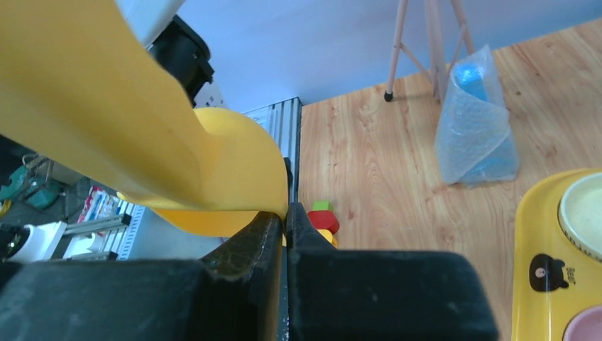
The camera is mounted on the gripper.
Is the spot at <316, 29> located more distant from the camera compared to the spot at <437, 202>?
yes
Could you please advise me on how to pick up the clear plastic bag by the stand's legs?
Please gather and pinch the top of the bag firmly, then lift it slowly so it doesn't catch on the legs.
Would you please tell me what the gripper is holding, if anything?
A smooth, curved yellow object.
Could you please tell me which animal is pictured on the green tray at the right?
The tray is yellow; it shows a bear.
how far past the spot at pixel <106, 128> is the spot at <301, 217>, depth-wise
Give it in mm.
about 50 mm
